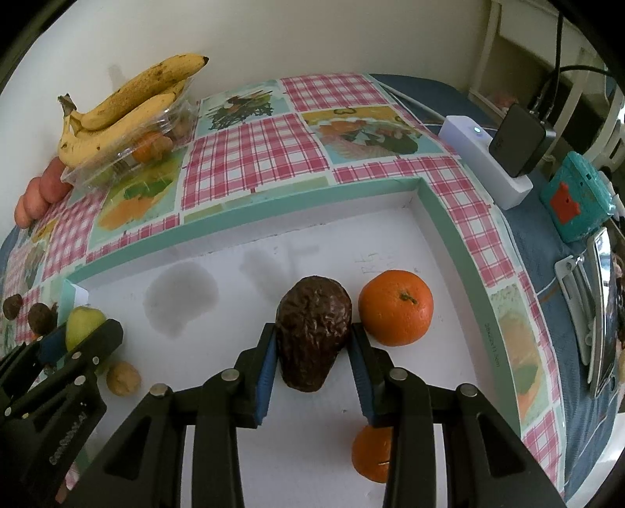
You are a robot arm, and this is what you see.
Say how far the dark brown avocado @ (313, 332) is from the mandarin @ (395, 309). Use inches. 1.5 inches.
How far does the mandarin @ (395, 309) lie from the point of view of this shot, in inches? 4.0 inches.
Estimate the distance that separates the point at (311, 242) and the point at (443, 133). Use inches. 8.0 inches.
